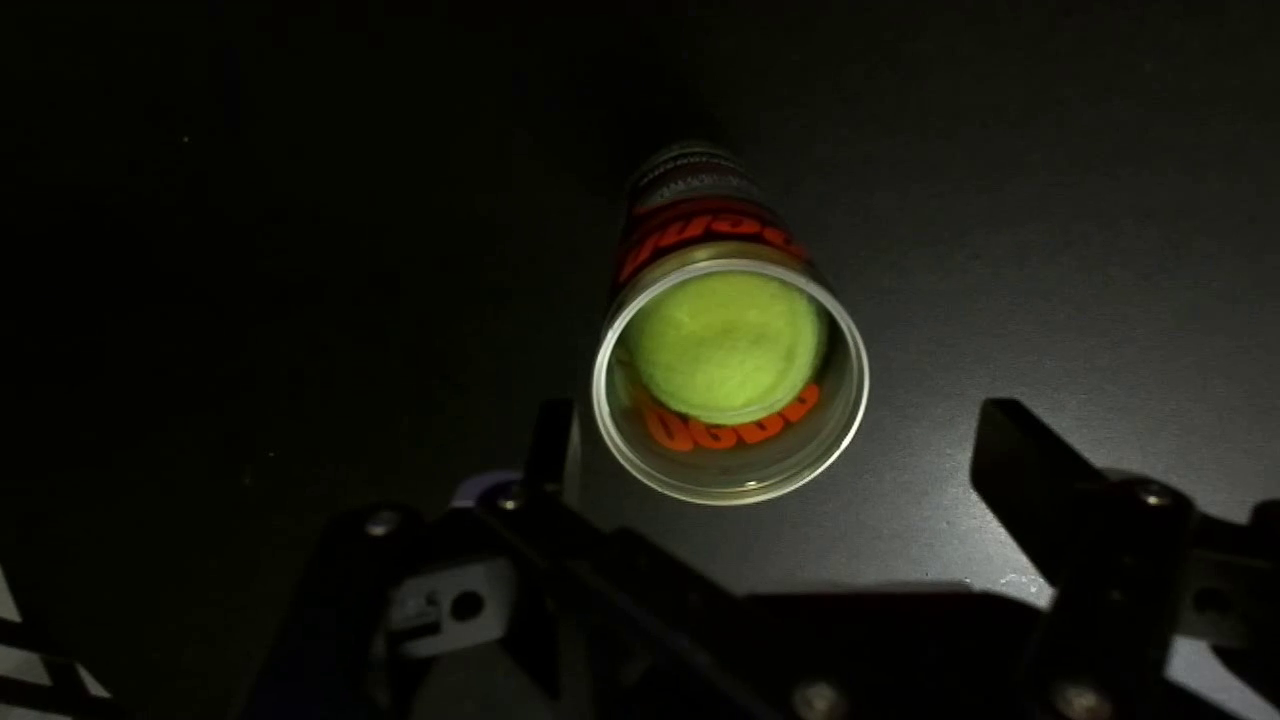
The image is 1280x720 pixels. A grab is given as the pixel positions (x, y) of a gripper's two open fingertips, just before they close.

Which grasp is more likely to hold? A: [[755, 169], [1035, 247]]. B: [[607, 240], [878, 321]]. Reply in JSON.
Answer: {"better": "B", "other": "misses"}

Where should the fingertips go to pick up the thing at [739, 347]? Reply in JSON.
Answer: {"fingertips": [[590, 358], [849, 306]]}

